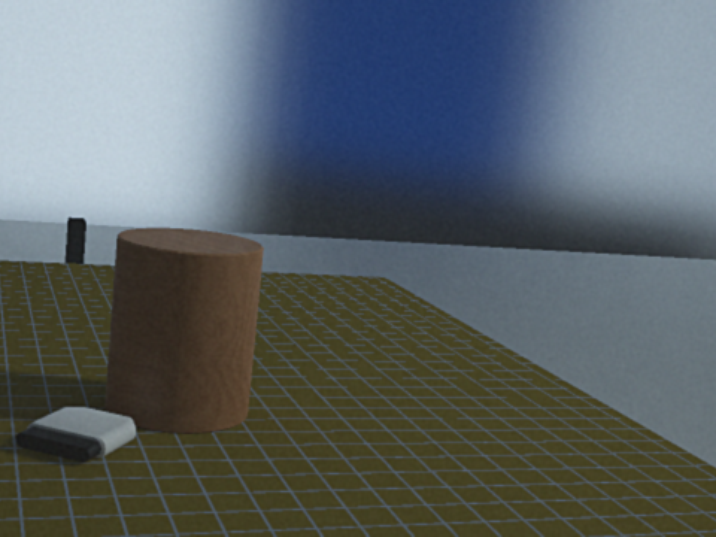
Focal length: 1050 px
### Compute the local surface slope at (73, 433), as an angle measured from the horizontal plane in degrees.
7

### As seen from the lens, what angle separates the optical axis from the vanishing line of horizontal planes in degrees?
10

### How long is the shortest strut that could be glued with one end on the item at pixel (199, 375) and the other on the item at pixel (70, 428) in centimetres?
0.9

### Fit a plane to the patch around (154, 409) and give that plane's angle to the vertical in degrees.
0

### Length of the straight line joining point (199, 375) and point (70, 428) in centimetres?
5.5

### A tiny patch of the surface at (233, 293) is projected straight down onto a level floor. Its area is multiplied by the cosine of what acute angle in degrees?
90

